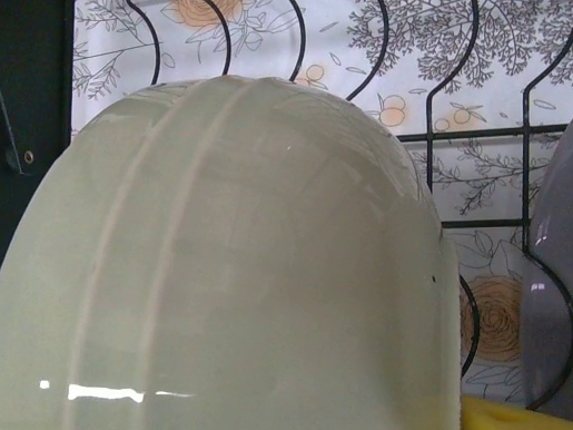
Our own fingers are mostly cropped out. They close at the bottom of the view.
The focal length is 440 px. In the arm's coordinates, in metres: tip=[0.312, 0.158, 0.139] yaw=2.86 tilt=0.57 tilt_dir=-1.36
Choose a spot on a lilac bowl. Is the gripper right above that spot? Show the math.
Lilac bowl: pixel (557, 297)
Where the gripper would land: (241, 418)
Offset right in the picture ≈ 0.101 m
Offset up in the picture ≈ 0.020 m
Picture right, in the arm's axes = (cos(yaw), sin(yaw)) = (cos(2.86), sin(2.86)) = (-0.961, 0.278)
Picture up, in the arm's axes = (-sin(yaw), cos(yaw)) = (-0.278, -0.961)
Move = offset right × picture right + offset up × picture up = 0.101 × (-0.961, 0.278) + 0.020 × (-0.278, -0.961) = (-0.103, 0.009) m
New position = tip + move = (0.312, 0.158) + (-0.103, 0.009) = (0.209, 0.167) m
Length of the move = √((-0.103)² + 0.009²) = 0.103 m
Lined up (within 0.02 m)? 0.103 ≥ 0.02, so no
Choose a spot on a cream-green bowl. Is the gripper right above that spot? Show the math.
Cream-green bowl: pixel (210, 320)
Where the gripper would land: (241, 418)
Offset right in the picture ≈ 0.006 m (measured in the arm's xy plane; from this camera angle, the point appears left of the landing spot)
Offset up in the picture ≈ 0.025 m
Picture right, in the arm's axes = (cos(yaw), sin(yaw)) = (cos(2.86), sin(2.86)) = (-0.961, 0.278)
Picture up, in the arm's axes = (-sin(yaw), cos(yaw)) = (-0.278, -0.961)
Move = offset right × picture right + offset up × picture up = 0.006 × (-0.961, 0.278) + 0.025 × (-0.278, -0.961) = (-0.013, -0.022) m
New position = tip + move = (0.312, 0.158) + (-0.013, -0.022) = (0.299, 0.136) m
Length of the move = √((-0.013)² + (-0.022)²) = 0.026 m
Lined up (within 0.02 m)? 0.026 ≥ 0.02, so no
